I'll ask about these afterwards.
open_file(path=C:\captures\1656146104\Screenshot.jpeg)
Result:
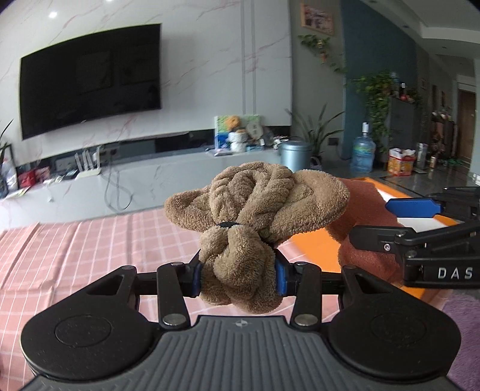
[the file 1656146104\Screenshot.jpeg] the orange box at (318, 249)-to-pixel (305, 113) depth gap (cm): 166
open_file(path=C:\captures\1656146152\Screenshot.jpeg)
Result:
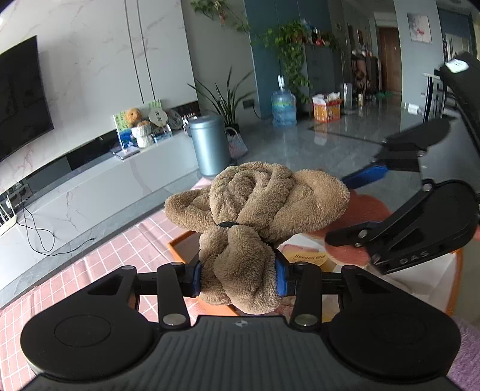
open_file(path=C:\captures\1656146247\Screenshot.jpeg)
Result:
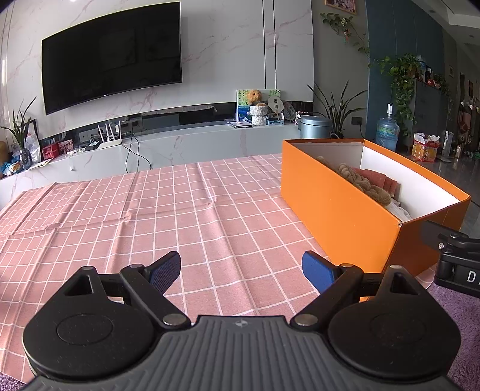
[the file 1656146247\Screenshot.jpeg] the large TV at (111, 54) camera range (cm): 118
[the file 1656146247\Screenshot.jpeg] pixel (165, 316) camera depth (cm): 6
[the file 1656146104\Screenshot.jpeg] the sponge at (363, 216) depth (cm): 17
